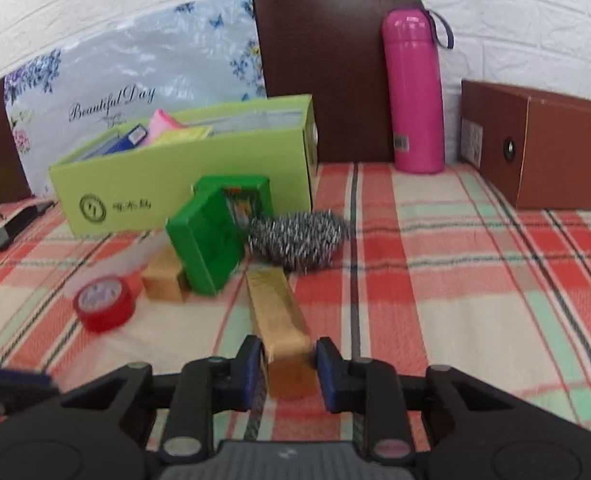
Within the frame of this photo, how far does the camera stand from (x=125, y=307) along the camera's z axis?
0.227 m

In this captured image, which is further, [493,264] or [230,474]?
[493,264]

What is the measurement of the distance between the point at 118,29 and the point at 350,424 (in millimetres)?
537

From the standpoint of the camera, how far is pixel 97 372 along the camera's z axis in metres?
0.188

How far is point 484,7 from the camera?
0.352 m

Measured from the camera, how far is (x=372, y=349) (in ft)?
0.631

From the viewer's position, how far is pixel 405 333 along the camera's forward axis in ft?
0.654

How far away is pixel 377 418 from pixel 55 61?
622 millimetres

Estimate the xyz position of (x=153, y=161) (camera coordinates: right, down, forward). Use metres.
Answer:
(-0.127, -0.072, 0.298)

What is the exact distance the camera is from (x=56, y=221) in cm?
40.6

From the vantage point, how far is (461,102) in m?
0.410

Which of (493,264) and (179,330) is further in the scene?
(493,264)

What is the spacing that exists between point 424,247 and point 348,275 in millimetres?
69

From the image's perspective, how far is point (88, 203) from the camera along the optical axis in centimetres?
33.1

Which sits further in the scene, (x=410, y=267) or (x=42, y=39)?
(x=42, y=39)

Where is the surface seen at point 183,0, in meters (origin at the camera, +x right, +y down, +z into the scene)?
(-0.152, -0.334, 0.394)

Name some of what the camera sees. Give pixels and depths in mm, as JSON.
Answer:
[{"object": "long gold-brown cardboard carton", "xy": [279, 316], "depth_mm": 140}, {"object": "open lime-green cardboard storage box", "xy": [186, 185], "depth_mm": 310}]
